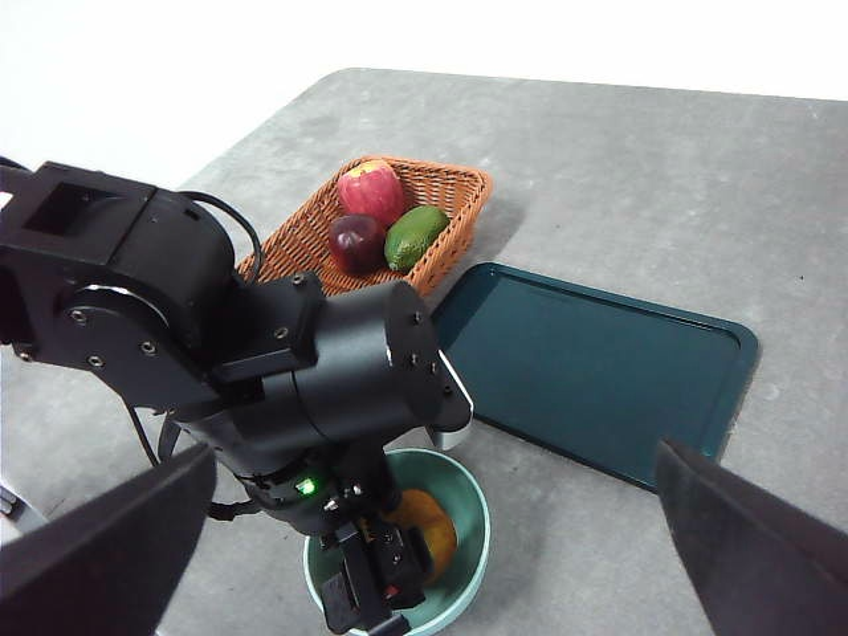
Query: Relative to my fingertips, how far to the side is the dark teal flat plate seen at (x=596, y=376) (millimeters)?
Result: right: 131 mm
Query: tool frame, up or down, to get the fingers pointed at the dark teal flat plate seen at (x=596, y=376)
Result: down
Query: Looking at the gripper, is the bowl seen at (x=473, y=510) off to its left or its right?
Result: right
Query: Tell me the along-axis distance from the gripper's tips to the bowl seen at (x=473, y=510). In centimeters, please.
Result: 21 cm
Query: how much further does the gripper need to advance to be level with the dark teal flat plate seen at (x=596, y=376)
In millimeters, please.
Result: 328 mm
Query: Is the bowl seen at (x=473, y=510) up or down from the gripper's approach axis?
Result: down
